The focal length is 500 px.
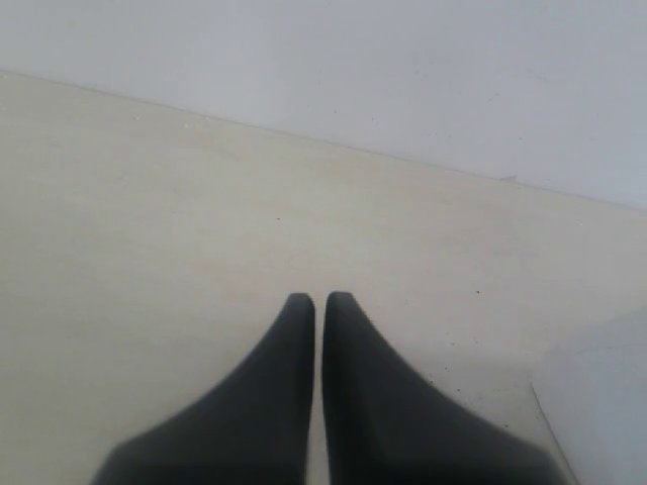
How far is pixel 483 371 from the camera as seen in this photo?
1.271 ft

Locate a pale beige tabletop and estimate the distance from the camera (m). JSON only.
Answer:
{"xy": [152, 201], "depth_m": 0.467}

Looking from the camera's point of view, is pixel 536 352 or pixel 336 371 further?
pixel 536 352

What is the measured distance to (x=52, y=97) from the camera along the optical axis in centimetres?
59.5

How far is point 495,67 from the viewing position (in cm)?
62.5

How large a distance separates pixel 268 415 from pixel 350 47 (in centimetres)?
59.4

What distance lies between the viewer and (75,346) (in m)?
0.316

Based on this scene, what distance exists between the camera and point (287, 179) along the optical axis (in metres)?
0.571

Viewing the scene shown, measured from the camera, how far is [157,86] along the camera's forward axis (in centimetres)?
63.5

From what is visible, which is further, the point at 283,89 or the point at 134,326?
the point at 283,89

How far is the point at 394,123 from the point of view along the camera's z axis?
668 mm

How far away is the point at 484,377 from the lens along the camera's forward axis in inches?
15.04

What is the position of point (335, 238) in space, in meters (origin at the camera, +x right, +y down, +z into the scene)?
(0.013, 0.019, 0.489)

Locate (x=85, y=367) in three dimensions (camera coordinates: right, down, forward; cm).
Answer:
(-14.4, 9.0, 30.5)

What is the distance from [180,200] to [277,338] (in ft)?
1.352

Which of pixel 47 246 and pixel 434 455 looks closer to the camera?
pixel 434 455

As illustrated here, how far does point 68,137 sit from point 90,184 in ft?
0.312

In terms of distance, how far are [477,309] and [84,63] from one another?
21.18 inches
